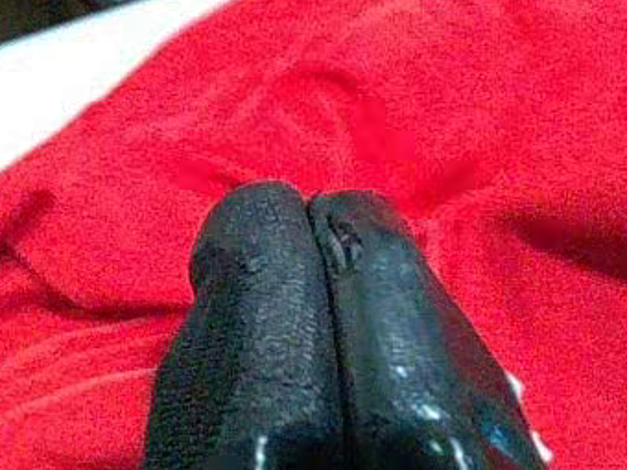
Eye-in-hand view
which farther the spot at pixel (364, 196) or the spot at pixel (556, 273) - the spot at pixel (556, 273)
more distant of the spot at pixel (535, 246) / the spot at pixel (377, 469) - the spot at pixel (535, 246)
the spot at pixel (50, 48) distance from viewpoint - 510 mm
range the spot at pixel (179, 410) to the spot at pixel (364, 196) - 36 mm
